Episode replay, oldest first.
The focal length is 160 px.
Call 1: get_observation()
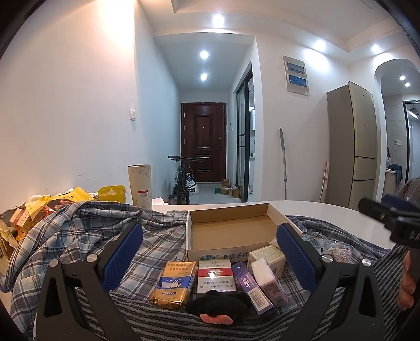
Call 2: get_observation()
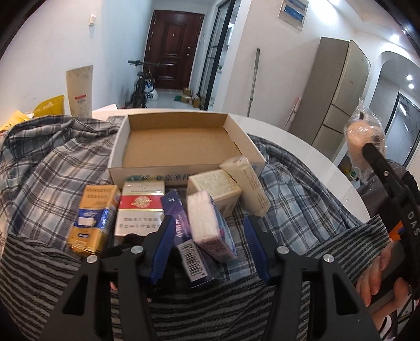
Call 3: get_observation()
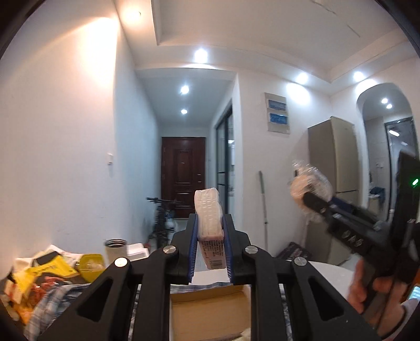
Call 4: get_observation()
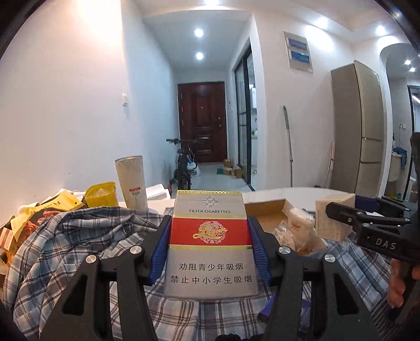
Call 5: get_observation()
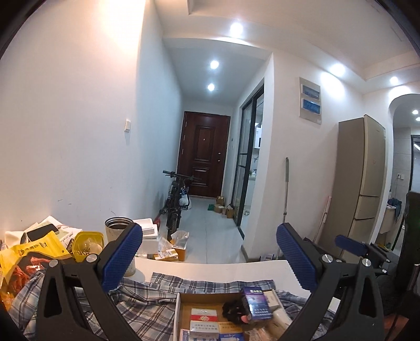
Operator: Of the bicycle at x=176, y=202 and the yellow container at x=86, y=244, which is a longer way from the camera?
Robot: the bicycle
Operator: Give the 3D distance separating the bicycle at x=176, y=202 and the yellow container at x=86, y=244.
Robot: about 211 cm
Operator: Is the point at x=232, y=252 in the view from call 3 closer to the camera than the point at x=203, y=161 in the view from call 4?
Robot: yep
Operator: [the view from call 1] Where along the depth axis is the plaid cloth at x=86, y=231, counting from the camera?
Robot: about 28 cm
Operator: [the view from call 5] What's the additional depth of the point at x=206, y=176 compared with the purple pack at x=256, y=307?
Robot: about 391 cm
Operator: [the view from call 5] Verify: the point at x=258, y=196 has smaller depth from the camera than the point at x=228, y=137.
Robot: yep
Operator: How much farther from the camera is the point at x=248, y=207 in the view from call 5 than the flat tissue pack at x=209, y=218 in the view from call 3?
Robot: 254 cm
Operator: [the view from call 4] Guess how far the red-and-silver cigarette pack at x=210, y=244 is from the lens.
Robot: about 10 cm
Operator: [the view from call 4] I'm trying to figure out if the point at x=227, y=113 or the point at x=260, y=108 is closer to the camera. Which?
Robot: the point at x=260, y=108
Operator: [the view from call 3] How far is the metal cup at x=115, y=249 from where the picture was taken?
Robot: about 40 cm
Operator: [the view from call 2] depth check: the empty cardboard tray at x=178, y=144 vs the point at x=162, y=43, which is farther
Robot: the point at x=162, y=43
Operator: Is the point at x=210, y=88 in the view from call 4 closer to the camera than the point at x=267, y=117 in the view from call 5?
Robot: nope
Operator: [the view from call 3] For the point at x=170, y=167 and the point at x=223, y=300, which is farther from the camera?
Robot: the point at x=170, y=167
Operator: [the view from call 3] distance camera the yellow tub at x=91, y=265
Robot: about 39 cm
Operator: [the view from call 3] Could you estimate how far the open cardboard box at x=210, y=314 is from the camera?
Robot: about 32 cm
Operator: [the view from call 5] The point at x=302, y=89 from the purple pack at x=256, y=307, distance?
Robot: about 189 cm
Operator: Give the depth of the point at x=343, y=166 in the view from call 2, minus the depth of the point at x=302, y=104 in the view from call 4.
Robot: 95 cm
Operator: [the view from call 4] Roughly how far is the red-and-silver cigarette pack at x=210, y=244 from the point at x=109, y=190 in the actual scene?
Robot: about 48 cm
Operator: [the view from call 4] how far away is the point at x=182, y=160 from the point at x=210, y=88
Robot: about 236 cm
